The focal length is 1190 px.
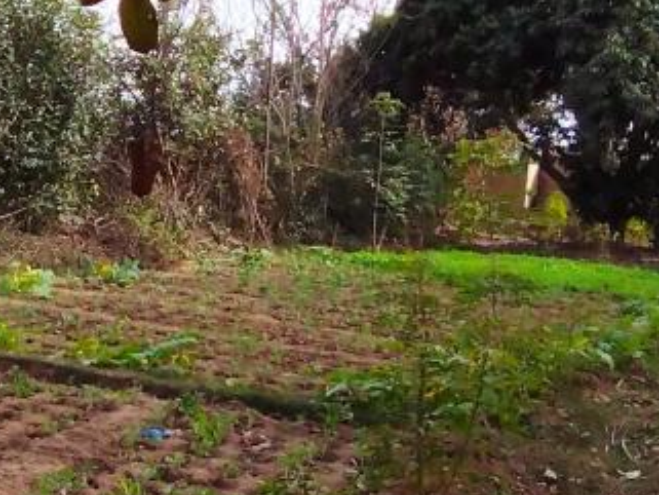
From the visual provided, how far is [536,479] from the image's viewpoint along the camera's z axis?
5534mm

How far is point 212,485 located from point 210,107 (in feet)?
32.7

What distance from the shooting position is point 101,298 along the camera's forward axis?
30.5 ft

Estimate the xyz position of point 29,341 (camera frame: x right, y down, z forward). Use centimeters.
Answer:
(-182, 57, 708)

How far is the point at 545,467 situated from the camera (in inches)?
225

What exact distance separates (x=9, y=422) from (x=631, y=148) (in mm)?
14520

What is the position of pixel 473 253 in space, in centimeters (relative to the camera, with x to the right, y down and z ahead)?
(194, 9, 1669)

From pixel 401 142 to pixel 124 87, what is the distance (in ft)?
17.9

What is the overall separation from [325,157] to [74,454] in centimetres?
1201

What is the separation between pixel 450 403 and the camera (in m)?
4.82

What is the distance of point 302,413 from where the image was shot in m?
5.98

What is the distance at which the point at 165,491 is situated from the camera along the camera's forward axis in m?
4.55

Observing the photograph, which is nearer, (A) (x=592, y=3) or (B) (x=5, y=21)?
(B) (x=5, y=21)

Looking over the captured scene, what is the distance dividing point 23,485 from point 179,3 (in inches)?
386

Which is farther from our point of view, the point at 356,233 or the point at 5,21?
the point at 356,233

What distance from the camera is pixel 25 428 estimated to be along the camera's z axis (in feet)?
17.1

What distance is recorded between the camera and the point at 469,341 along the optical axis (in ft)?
15.6

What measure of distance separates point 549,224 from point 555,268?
557cm

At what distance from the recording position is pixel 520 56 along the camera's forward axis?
1802cm

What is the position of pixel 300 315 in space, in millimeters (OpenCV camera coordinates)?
(-229, 530, 9335)

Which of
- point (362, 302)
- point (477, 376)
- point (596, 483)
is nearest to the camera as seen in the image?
point (477, 376)

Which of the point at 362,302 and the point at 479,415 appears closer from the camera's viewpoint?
the point at 479,415

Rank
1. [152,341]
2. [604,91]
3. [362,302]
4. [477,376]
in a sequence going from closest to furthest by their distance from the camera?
[477,376] < [152,341] < [362,302] < [604,91]
